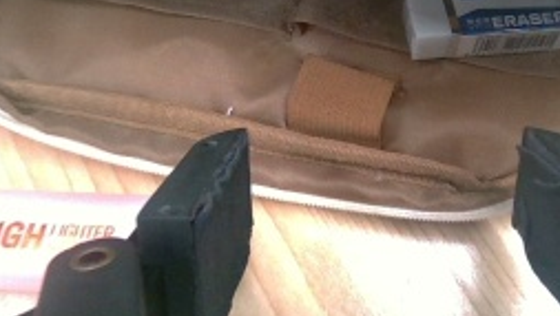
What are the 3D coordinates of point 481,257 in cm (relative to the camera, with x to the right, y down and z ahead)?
(5.0, 2.5, 11.5)

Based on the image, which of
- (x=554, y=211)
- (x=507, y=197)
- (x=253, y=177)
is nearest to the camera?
(x=554, y=211)

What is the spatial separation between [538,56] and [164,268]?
0.109 meters

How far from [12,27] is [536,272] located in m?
0.168

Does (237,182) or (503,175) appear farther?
(503,175)

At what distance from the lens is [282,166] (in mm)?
128

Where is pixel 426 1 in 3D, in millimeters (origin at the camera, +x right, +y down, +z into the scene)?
(40, -43, 125)

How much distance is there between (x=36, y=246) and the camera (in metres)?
0.123

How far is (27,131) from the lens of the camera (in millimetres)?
143

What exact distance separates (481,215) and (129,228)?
0.084 metres

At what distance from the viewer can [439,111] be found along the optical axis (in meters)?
0.123

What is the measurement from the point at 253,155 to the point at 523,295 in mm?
76

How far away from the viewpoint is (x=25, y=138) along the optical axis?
0.155 metres

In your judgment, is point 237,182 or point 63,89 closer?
point 237,182

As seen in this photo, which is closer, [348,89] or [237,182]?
[237,182]

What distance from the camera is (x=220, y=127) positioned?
135 millimetres

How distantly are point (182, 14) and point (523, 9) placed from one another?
100 mm

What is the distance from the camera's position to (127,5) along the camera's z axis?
0.158 m

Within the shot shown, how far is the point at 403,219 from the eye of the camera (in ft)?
0.402

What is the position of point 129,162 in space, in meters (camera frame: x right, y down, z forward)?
(-0.040, 0.001, 0.138)

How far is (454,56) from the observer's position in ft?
0.408

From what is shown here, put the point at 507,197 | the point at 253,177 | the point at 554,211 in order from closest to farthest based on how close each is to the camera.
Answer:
the point at 554,211, the point at 507,197, the point at 253,177
